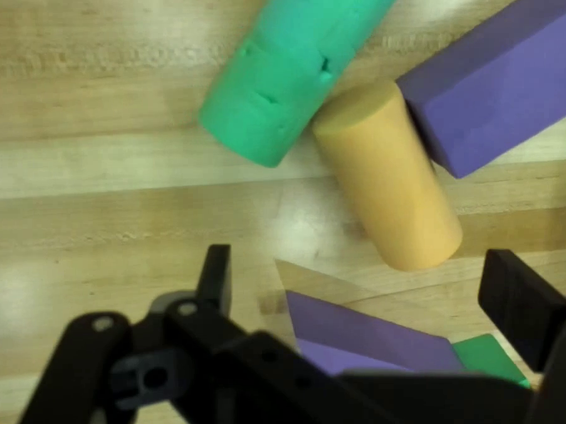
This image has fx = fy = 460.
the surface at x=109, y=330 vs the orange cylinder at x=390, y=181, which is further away the orange cylinder at x=390, y=181
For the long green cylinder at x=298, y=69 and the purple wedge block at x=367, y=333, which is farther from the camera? the purple wedge block
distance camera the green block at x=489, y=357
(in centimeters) 25.7 cm
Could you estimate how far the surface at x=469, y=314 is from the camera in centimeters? 26.3 cm
